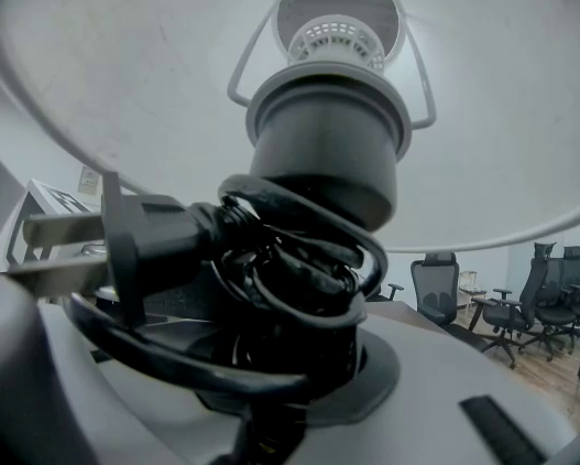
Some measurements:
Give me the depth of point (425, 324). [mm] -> 653 millimeters
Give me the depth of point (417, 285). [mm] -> 1146 millimeters
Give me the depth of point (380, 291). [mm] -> 1980 millimeters
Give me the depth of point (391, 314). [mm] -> 813 millimeters
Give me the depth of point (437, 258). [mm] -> 1144 millimeters
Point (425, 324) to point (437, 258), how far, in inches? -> 31.5 inches
